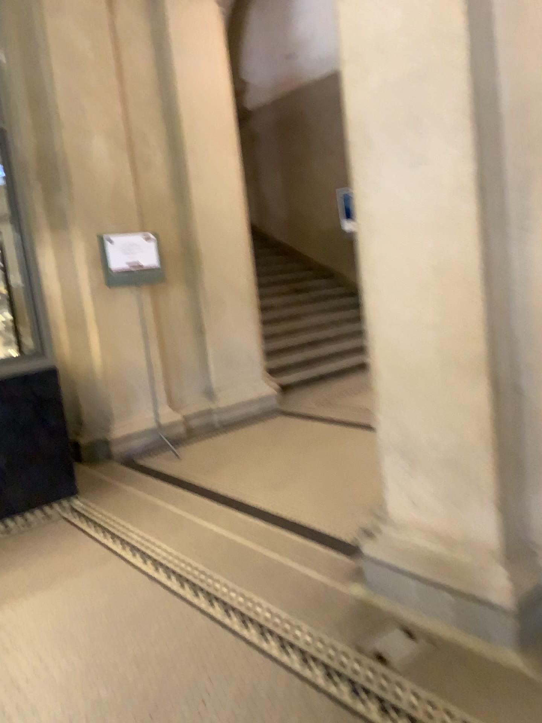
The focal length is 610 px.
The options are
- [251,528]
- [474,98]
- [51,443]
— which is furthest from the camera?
[51,443]

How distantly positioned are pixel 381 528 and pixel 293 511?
1069mm

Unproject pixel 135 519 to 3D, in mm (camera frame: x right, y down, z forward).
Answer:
(-838, 983, 3715)

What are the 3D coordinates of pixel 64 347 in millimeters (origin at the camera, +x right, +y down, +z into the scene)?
(-1704, -99, 4980)

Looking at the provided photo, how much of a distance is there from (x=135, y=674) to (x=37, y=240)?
9.67 feet

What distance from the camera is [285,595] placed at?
2637 millimetres

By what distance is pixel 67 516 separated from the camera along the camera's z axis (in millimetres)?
3895

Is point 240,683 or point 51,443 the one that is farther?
point 51,443

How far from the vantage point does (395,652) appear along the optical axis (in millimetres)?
2172

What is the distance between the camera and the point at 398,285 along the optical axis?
226 cm

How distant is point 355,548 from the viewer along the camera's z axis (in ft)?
9.85

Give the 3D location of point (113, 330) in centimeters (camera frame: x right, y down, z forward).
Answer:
(-131, -24, 498)

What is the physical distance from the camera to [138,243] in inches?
188

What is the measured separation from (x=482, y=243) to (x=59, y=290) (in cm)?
378

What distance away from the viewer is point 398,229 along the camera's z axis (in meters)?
2.21

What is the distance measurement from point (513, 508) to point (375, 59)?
1.66 metres

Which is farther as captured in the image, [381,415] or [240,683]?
[381,415]

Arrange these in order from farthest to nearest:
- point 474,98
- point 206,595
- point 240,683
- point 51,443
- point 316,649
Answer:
1. point 51,443
2. point 206,595
3. point 316,649
4. point 240,683
5. point 474,98

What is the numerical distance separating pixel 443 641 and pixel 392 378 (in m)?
0.98

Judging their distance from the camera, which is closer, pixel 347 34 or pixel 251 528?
pixel 347 34

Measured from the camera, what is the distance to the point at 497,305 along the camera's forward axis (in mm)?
2039

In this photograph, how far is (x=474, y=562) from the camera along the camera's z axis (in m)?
2.20

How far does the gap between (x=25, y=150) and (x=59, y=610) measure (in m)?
2.89
